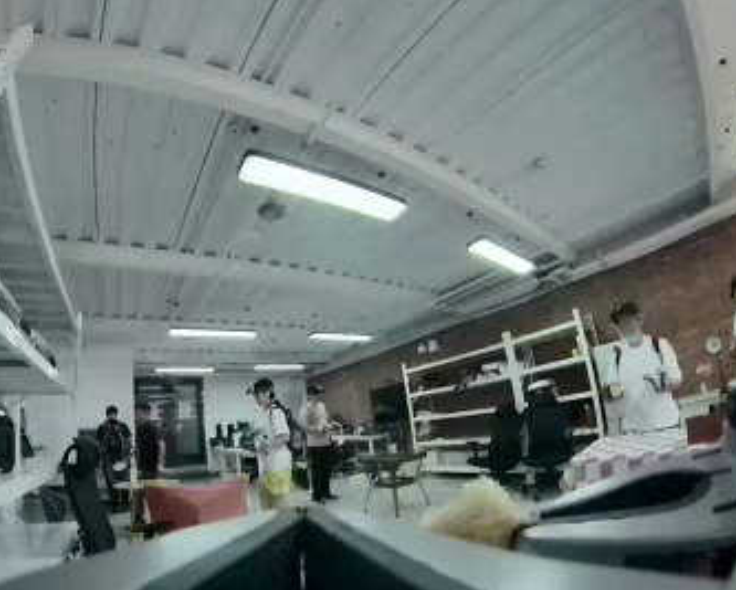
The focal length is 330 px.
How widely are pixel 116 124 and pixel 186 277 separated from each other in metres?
2.078

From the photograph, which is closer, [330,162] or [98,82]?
[98,82]

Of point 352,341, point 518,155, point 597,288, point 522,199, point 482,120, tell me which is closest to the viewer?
point 482,120

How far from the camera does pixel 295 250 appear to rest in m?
3.463

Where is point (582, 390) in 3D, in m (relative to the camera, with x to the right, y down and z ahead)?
(2.759, 1.105, 3.903)

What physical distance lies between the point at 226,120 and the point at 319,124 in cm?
57.4

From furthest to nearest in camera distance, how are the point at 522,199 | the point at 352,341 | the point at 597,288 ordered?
1. the point at 352,341
2. the point at 597,288
3. the point at 522,199

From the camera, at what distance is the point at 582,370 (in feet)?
13.137

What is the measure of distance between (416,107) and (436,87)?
0.178 meters

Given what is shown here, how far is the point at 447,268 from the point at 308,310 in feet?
6.863

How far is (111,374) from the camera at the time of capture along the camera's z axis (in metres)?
4.090

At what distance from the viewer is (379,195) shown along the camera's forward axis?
7.366 feet

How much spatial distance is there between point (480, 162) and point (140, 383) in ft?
16.690

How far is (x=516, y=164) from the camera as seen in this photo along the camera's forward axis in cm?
273.8

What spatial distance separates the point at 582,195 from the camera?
3239mm

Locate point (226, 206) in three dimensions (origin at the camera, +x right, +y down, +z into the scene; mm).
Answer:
(-1133, -759, 2587)

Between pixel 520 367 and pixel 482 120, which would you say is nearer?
pixel 482 120

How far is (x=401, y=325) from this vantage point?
223.12 inches

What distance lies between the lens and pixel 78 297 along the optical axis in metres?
3.163

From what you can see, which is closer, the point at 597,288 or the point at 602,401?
the point at 602,401

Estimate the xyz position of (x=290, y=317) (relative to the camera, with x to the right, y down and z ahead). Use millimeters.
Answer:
(-1191, 330, 5082)

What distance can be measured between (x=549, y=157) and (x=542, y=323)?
270.7 cm

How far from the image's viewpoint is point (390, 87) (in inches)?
75.67
